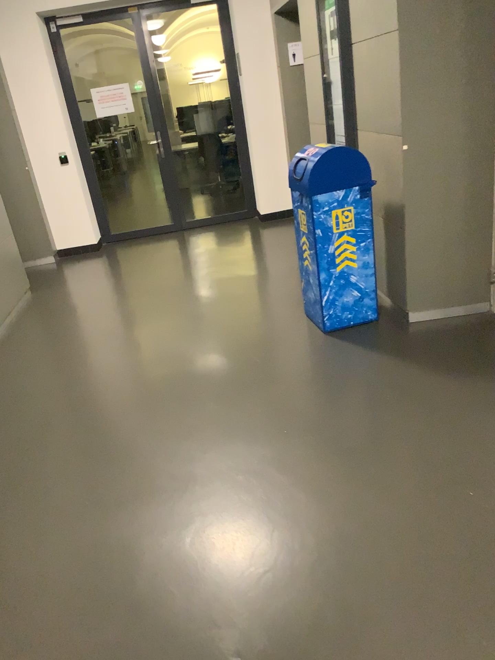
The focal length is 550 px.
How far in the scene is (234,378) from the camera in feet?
9.77

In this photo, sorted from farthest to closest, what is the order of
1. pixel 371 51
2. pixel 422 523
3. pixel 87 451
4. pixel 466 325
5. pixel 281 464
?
pixel 466 325 > pixel 371 51 > pixel 87 451 > pixel 281 464 > pixel 422 523

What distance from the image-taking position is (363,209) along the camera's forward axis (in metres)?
3.21

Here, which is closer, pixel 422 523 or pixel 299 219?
pixel 422 523

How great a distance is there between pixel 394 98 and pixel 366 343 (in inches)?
52.5

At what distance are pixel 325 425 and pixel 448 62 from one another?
1936mm

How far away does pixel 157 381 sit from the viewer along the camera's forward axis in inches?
121

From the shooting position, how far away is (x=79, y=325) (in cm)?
412

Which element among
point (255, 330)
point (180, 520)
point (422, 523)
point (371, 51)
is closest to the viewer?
point (422, 523)

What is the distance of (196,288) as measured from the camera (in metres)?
4.47

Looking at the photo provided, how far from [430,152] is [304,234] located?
834 millimetres

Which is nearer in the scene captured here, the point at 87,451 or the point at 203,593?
the point at 203,593

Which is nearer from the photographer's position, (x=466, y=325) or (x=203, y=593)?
(x=203, y=593)

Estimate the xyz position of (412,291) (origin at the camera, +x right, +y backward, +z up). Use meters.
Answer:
(0.99, -3.24, 0.19)

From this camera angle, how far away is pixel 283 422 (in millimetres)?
2539

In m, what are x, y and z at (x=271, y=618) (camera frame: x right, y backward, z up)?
(0.07, -1.60, -0.87)

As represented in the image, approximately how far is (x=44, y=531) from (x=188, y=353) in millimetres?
1461

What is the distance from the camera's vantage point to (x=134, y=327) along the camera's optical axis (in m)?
3.89

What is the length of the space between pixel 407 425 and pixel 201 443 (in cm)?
92

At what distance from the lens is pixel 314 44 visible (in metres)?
4.22

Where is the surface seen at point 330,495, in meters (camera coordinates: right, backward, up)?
(0.31, -2.05, -0.65)

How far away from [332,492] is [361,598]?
1.55 ft

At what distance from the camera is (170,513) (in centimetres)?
208
